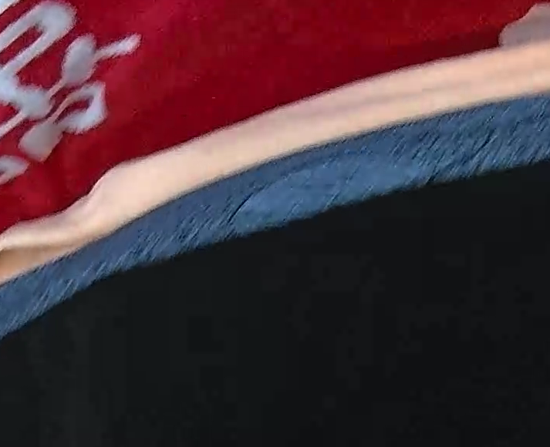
hey which is further back, point x=527, y=336 or point x=130, y=89
point x=130, y=89

Depth-wise, point x=450, y=32 or point x=542, y=421: which comes first?
point x=542, y=421

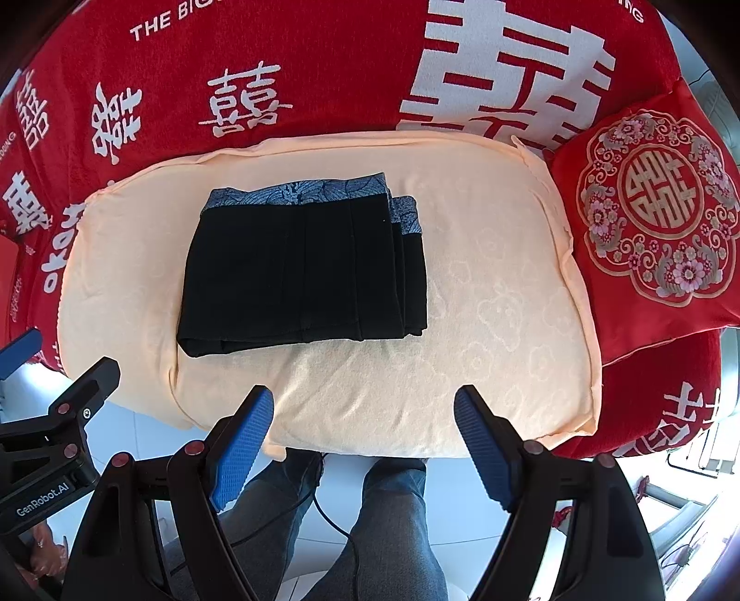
hey which is further back, point x=246, y=155 or point x=576, y=240
point x=246, y=155

Depth-wise, point x=397, y=102 or point x=222, y=179: which comes first?
point x=397, y=102

